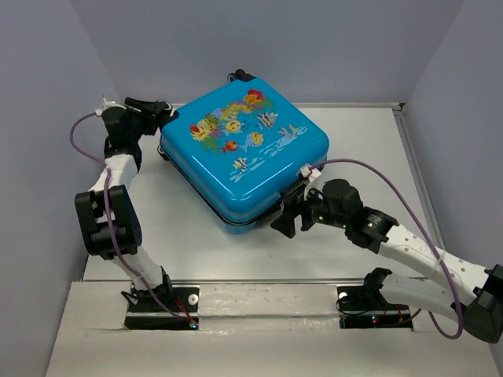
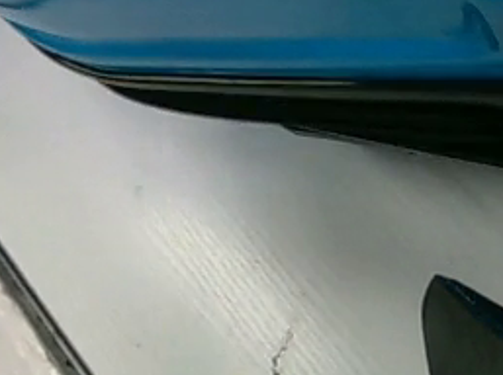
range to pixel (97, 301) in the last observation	14.6 inches
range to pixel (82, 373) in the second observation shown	14.4 inches
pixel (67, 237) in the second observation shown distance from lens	15.2 inches
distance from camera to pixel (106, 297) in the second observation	14.6 inches
